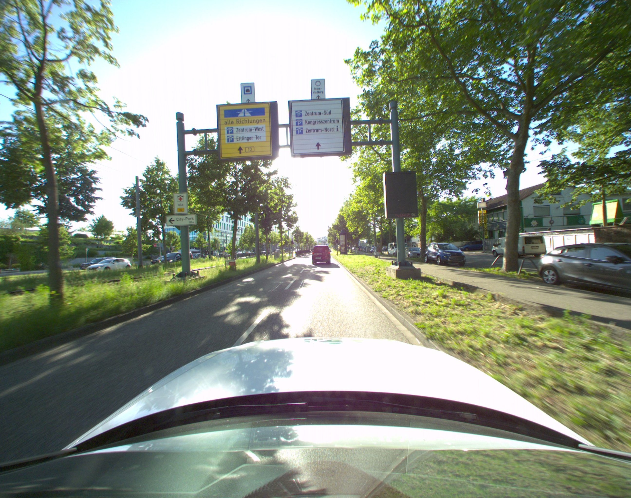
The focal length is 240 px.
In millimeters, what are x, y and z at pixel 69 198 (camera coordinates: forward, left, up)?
(14869, 15793, 3039)

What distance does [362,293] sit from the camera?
7808mm

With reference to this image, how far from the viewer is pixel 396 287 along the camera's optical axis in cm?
764

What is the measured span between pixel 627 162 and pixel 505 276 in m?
12.3

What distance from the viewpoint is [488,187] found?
13.4m

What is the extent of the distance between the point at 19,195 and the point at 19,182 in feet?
2.76

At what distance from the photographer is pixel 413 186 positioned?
980 centimetres

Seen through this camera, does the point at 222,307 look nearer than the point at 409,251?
Yes

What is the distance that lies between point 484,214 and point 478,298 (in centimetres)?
3448

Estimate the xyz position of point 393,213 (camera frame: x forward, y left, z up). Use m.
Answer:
(9.79, -3.05, 1.39)

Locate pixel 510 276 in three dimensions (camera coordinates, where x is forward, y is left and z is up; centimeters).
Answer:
(939, -758, -113)

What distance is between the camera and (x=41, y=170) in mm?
5230

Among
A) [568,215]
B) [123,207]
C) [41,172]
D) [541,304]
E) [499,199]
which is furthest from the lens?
[499,199]

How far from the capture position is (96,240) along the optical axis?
4940cm

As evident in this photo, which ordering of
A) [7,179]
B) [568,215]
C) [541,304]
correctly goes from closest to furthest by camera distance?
[541,304] → [7,179] → [568,215]

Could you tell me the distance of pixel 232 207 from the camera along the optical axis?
41.6ft

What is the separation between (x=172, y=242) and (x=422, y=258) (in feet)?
144

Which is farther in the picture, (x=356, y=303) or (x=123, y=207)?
(x=123, y=207)

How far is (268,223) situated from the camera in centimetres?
2492

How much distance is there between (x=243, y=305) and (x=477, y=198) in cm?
4732

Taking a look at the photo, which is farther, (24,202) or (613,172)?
(613,172)

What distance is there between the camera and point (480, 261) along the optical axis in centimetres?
1857

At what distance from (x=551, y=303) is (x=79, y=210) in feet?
76.9
